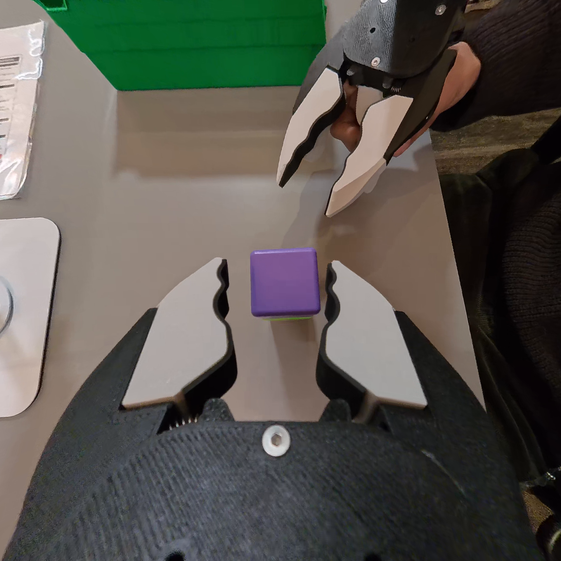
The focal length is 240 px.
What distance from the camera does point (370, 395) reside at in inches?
2.46

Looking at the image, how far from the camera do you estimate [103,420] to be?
5.7 cm

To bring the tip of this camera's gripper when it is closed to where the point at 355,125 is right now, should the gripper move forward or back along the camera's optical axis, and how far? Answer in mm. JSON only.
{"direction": "forward", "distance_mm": 76}

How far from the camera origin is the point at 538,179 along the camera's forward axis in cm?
28.2

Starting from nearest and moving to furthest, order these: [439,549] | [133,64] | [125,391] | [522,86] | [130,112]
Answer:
[439,549] < [125,391] < [522,86] < [133,64] < [130,112]

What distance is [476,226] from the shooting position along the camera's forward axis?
31.2 centimetres

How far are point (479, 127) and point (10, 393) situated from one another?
1692 mm

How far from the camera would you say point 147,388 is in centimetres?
6.4

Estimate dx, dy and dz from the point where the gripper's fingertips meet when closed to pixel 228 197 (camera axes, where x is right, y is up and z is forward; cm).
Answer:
(-6.4, 9.3, 14.8)

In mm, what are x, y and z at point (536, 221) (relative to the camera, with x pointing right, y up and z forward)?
(282, 65, 260)

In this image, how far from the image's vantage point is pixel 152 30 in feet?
0.82

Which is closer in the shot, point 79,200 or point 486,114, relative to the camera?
point 486,114

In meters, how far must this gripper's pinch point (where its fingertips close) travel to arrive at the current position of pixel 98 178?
0.31

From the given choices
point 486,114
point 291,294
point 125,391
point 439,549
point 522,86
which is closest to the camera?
point 439,549

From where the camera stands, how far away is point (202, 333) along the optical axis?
8.1 centimetres

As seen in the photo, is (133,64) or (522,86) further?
(133,64)

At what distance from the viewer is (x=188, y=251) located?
0.922 ft

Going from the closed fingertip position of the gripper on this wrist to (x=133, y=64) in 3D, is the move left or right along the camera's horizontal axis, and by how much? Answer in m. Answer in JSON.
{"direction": "left", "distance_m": 0.178}

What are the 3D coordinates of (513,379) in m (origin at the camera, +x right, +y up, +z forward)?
(0.275, -0.117, 0.278)

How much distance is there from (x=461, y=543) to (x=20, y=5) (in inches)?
28.04

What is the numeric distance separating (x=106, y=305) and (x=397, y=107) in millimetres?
338

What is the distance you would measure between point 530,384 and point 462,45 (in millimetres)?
349

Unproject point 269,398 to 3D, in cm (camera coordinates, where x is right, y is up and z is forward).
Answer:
(-1.2, -12.4, 24.7)

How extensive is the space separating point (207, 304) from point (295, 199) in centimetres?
22.8

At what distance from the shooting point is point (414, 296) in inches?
10.25

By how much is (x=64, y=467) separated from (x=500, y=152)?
1.57m

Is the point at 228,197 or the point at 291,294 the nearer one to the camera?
the point at 291,294
